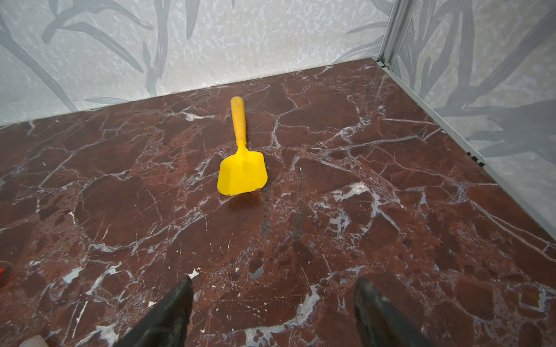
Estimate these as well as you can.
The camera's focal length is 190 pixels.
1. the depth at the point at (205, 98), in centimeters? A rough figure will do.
44cm
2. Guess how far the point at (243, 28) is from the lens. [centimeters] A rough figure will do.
43cm
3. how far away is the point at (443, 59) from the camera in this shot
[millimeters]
381mm
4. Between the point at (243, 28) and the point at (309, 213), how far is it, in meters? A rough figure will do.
0.41m
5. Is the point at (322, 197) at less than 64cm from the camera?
yes
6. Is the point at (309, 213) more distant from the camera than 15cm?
yes
